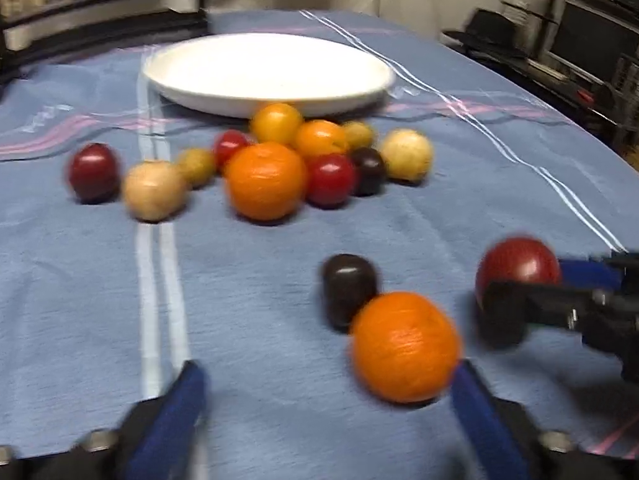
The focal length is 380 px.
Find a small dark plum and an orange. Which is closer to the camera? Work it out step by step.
Small dark plum: at (348, 287), depth ≈ 16.2 cm
Orange: at (404, 346), depth ≈ 13.2 cm
Compare the depths: 13.2 < 16.2
Closer: orange
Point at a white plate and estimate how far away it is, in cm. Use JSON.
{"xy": [268, 71], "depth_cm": 40.0}
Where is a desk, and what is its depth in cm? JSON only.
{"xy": [16, 303], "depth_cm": 15.0}
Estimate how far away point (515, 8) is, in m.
1.165
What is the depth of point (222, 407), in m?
0.129
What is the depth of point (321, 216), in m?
0.226
